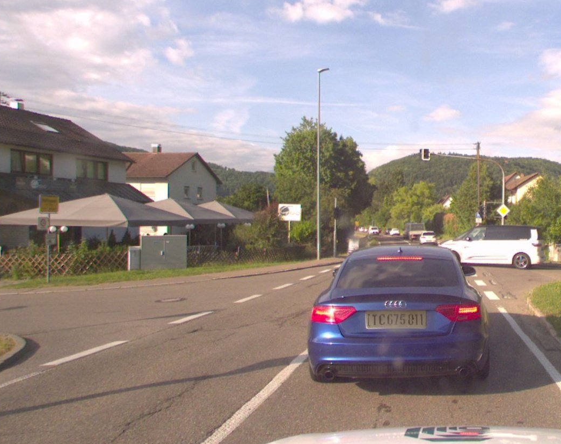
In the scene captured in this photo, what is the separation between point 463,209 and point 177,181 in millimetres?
28193

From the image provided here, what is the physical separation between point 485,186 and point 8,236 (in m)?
37.9

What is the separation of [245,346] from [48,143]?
3591 cm

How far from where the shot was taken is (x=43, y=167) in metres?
41.2

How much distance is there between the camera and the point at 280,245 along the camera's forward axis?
32360 millimetres

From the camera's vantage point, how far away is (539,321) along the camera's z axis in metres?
7.83

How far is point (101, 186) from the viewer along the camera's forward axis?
141 feet

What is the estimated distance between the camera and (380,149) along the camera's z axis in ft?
157

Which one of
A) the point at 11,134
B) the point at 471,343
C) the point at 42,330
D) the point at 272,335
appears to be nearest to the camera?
the point at 471,343

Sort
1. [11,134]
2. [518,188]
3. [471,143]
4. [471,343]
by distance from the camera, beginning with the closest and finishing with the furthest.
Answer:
[471,343]
[11,134]
[471,143]
[518,188]

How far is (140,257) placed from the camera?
2567 cm

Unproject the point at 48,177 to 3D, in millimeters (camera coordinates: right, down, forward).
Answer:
(-13773, -2775, 39523)

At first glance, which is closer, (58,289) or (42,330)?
(42,330)

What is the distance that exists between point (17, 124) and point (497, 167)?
104ft

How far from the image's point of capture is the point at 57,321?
41.6ft

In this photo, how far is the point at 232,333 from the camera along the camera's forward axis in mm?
8943

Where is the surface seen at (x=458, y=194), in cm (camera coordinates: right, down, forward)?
(1918, -295, 5343)

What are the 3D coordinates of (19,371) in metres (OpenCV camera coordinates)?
(-2.94, 1.80, 7.56)

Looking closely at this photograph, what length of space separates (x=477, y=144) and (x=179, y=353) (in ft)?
152

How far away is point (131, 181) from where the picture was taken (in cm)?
5591

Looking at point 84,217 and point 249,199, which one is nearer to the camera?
point 84,217

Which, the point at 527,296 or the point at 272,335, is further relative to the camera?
the point at 527,296

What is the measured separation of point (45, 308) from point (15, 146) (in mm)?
24681
